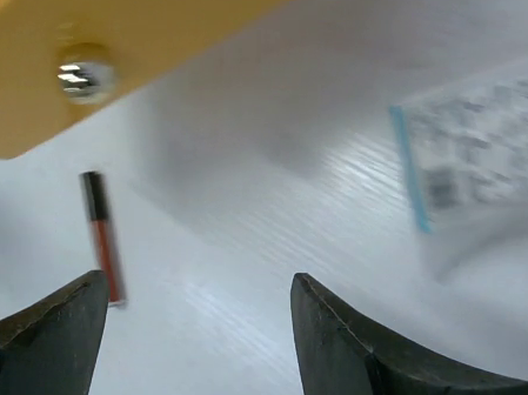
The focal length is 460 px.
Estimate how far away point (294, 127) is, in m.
0.27
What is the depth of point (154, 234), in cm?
32.8
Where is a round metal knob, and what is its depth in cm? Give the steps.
Location: (88, 80)
Endpoints: (59, 82), (114, 82)
Size in pixels = 114 - 59 = 55 px
Actual size ≈ 2.0 cm
Distance = focal length × actual size / size in pixels = 460 × 2.0 / 55 = 16.7 cm
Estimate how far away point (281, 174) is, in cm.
27.8
